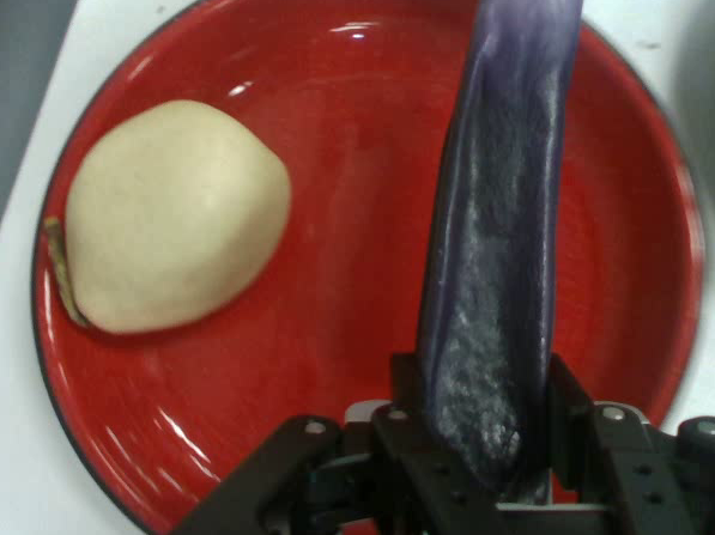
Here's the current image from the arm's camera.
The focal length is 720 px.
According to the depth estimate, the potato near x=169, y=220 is 0.24 metres from the camera.
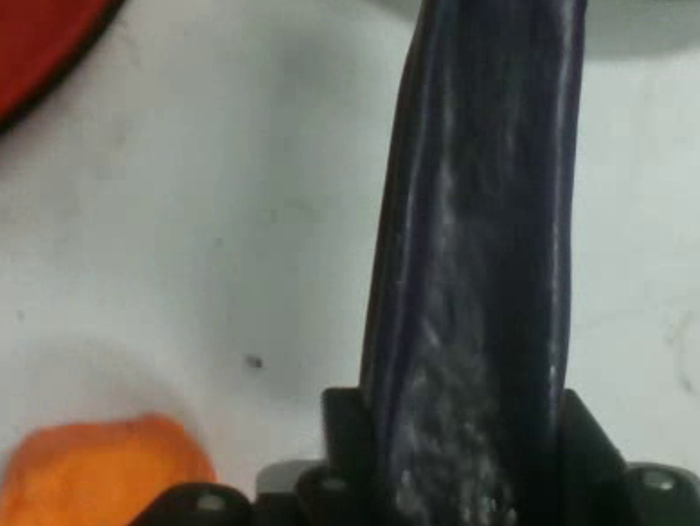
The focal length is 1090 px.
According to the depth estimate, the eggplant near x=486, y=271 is 0.17 metres from the camera.
